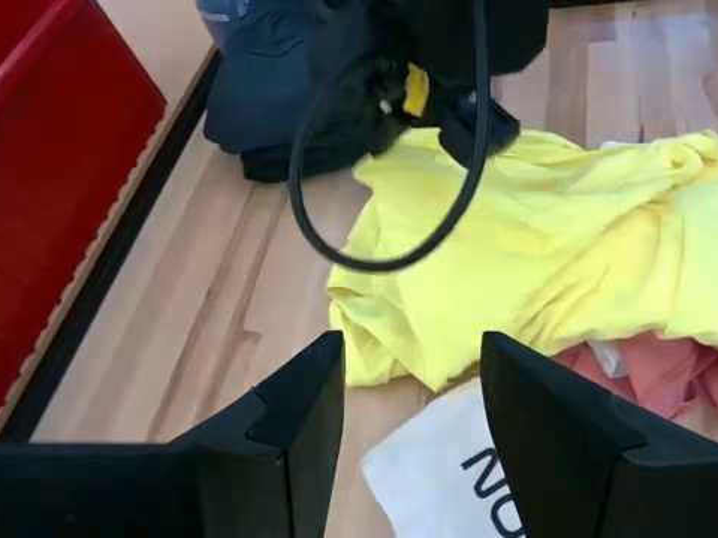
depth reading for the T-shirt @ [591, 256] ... 38.6 centimetres
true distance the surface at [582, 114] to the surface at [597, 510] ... 58.7 centimetres
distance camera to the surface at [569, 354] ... 40.9 centimetres
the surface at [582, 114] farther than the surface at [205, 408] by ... 8.4 centimetres
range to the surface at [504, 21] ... 23.0 centimetres
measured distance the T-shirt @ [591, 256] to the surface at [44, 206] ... 58.5 centimetres
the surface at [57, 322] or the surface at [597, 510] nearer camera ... The surface at [597, 510]
